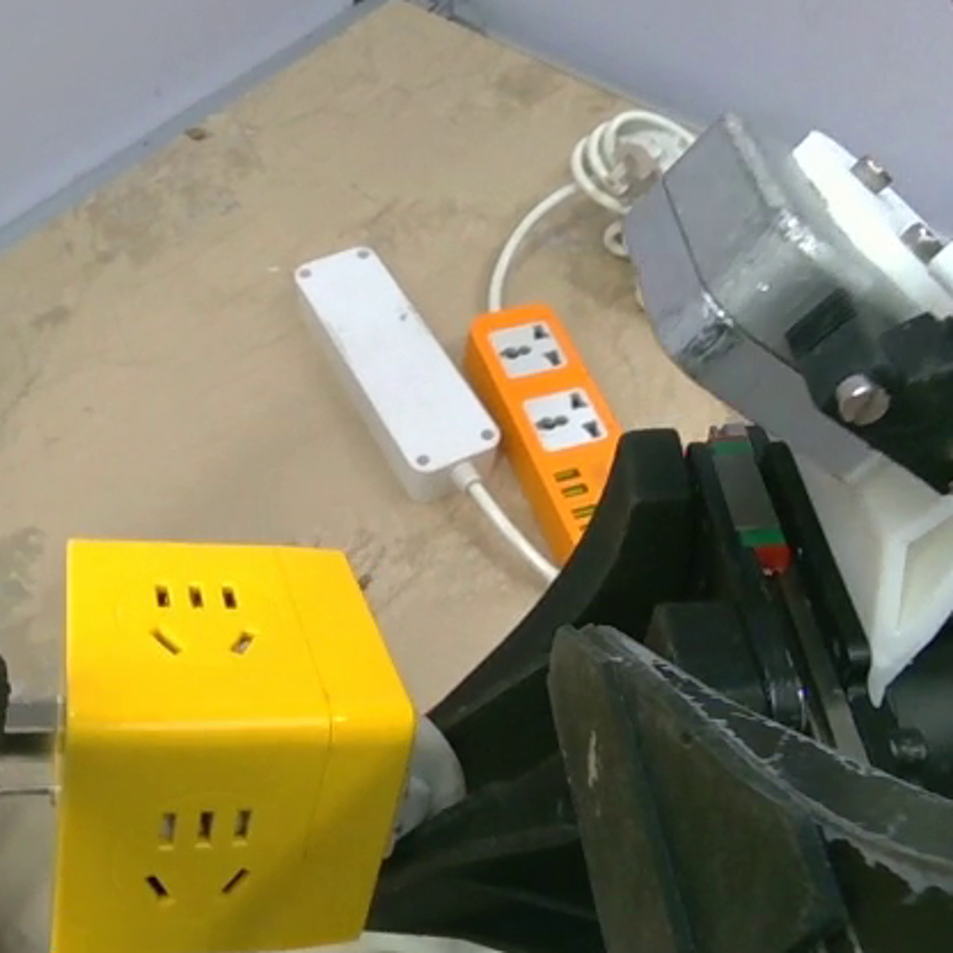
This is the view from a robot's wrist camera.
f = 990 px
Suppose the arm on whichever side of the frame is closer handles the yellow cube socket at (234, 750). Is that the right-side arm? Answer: No
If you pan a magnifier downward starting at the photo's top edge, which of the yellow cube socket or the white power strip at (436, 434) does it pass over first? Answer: The white power strip
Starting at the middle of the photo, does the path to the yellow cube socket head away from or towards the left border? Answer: Towards
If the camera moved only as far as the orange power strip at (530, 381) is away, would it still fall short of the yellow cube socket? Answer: No
